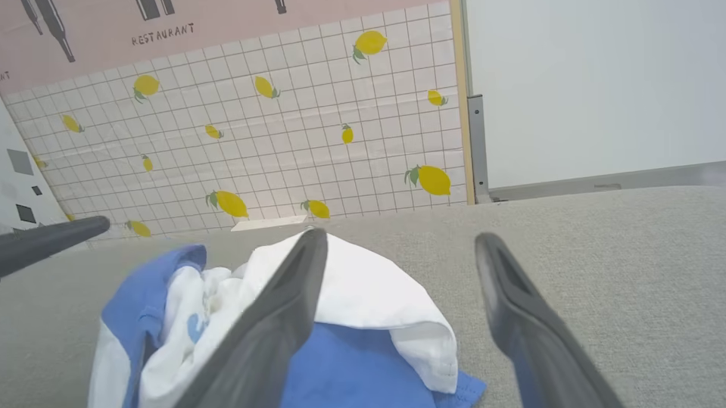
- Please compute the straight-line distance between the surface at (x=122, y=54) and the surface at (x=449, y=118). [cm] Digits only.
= 83.5
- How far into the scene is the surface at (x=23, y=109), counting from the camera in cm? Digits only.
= 108.2
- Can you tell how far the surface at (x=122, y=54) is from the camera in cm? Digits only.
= 97.0
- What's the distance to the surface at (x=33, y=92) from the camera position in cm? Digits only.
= 105.5
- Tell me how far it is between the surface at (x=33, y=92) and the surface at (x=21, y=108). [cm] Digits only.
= 7.4
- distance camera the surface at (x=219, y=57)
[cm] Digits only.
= 93.4
